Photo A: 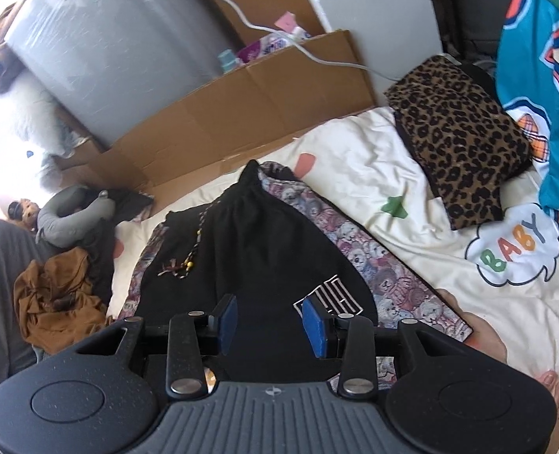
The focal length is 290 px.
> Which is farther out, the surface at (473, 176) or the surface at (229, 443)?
the surface at (473, 176)
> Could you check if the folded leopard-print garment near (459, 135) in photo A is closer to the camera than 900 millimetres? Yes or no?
yes
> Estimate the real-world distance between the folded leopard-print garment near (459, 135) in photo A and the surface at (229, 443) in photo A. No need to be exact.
493 millimetres
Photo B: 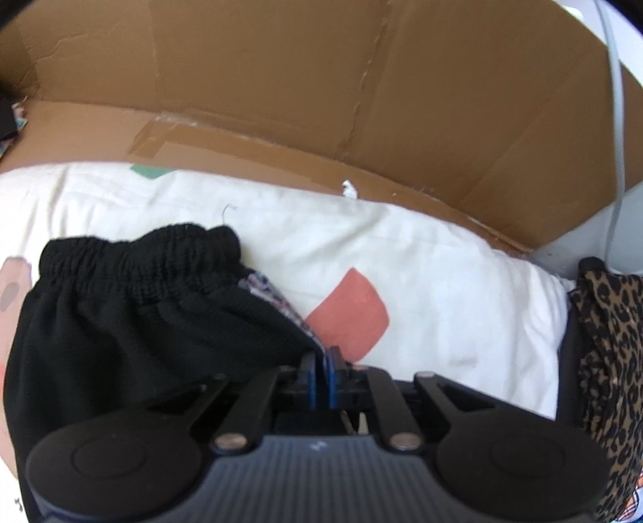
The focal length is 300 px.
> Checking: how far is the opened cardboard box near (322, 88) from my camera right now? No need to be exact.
197 millimetres
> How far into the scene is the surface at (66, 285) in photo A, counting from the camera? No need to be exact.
638 millimetres
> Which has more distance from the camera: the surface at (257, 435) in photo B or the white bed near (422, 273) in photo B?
the white bed near (422, 273) in photo B
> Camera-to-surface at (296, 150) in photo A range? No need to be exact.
651 millimetres
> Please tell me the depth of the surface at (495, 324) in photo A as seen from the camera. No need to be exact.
292 millimetres
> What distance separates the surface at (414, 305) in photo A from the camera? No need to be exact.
360 millimetres
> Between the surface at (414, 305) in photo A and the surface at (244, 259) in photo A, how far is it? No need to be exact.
309 millimetres
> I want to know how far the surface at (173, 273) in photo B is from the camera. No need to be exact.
132 millimetres
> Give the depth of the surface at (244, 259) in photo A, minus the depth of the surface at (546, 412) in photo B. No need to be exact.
344 millimetres
